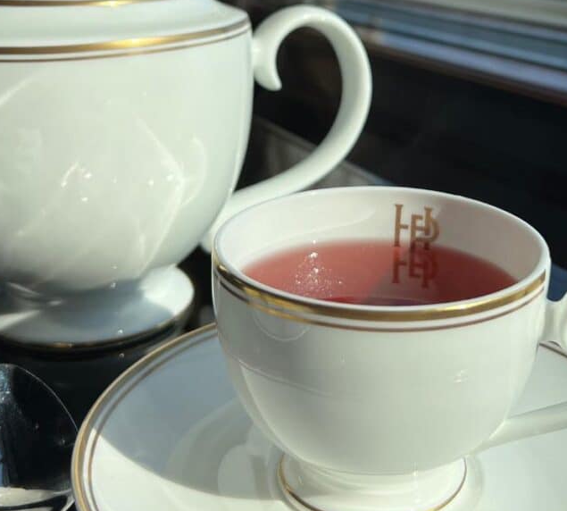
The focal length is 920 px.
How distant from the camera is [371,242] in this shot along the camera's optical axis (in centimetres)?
35

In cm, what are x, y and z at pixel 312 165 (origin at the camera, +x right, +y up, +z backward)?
(2, 5, -50)

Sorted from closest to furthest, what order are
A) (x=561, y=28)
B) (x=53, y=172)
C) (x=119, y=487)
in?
1. (x=119, y=487)
2. (x=53, y=172)
3. (x=561, y=28)

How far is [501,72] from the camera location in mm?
907

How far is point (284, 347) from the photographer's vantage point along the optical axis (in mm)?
276

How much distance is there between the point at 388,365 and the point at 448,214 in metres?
0.10

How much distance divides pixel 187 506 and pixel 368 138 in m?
0.89

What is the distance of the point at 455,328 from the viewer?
26 centimetres

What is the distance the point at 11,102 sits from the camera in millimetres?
369

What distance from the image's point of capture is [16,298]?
46 cm

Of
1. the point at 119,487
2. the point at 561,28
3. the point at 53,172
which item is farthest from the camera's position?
the point at 561,28

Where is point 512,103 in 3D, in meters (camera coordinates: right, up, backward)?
(0.23, 0.15, -0.89)

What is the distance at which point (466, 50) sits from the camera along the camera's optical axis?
105 cm

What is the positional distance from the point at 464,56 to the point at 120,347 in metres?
0.69

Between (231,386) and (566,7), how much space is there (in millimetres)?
981

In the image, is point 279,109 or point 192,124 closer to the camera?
point 192,124

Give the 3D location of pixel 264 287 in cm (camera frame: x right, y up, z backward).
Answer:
(-1, -1, -27)

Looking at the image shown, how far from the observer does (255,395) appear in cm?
30

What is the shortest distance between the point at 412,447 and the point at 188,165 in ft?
0.59

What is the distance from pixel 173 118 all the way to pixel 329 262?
99 mm

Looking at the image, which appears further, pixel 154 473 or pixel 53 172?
pixel 53 172

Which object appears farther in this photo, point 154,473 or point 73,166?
point 73,166

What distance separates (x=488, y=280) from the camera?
0.32 meters
